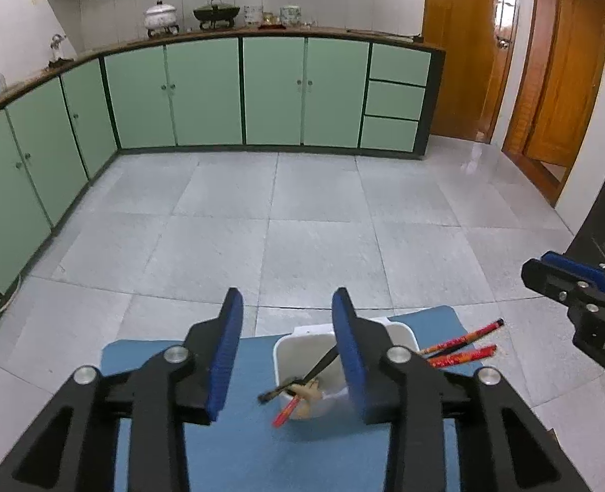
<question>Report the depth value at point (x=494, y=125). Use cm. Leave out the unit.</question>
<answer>226.7</answer>
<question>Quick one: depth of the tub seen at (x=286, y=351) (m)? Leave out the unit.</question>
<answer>0.309</answer>
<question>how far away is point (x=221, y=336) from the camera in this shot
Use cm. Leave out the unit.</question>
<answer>9.3</answer>
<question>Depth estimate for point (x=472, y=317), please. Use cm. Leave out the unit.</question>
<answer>107.3</answer>
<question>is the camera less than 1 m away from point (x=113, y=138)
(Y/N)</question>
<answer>N</answer>
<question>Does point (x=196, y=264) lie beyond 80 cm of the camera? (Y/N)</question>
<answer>Y</answer>
